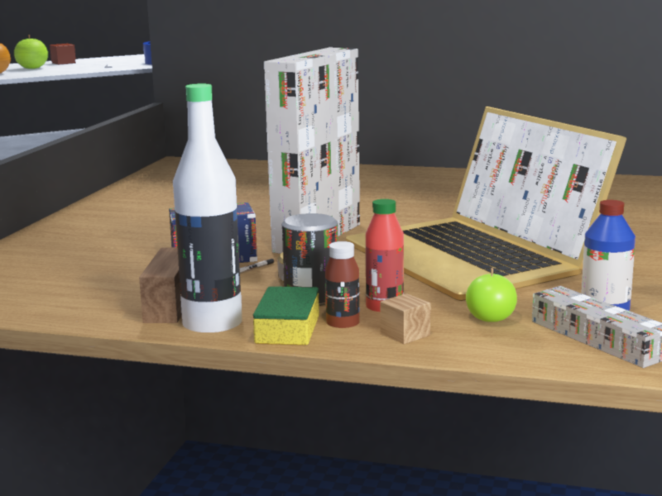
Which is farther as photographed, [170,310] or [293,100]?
[293,100]

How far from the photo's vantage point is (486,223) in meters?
1.613

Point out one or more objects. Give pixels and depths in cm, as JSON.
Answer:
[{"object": "block", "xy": [161, 288], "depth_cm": 127.1}, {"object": "sponge", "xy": [286, 316], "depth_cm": 119.6}]

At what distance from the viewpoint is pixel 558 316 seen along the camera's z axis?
1220 millimetres

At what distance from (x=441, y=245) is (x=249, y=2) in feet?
2.750

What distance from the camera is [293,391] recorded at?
2356 millimetres

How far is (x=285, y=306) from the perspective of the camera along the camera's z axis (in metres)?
1.225

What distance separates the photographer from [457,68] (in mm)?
2034

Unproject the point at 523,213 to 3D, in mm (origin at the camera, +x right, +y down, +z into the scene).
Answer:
(295, -53, 1543)

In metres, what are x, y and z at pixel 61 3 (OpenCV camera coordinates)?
(-1.205, -1.094, 4.500)

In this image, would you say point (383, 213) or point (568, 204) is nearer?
point (383, 213)

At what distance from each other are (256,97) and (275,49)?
11.4 cm

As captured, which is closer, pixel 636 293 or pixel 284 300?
pixel 284 300

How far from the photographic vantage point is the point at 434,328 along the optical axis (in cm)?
124.8

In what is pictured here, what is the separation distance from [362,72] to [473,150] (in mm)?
492

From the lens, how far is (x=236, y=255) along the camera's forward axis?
1248 mm

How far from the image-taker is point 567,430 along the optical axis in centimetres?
220.2

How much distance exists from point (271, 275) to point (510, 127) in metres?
0.463
